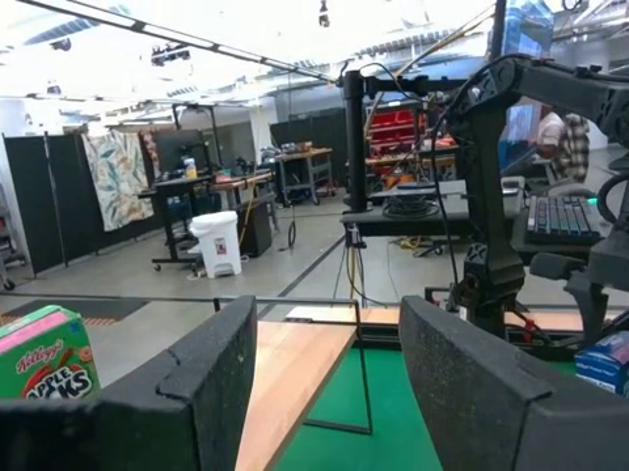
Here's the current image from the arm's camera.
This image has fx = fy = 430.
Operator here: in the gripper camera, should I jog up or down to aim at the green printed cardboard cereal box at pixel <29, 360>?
Move the hand down.
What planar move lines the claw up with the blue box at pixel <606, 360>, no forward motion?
Move the gripper 29.8 cm right and 19.7 cm down.
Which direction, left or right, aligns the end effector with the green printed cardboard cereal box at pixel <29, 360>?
Left, as far as I can tell.
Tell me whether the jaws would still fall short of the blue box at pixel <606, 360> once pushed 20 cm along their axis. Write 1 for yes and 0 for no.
1
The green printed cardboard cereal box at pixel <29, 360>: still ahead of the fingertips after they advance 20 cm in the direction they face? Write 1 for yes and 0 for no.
0
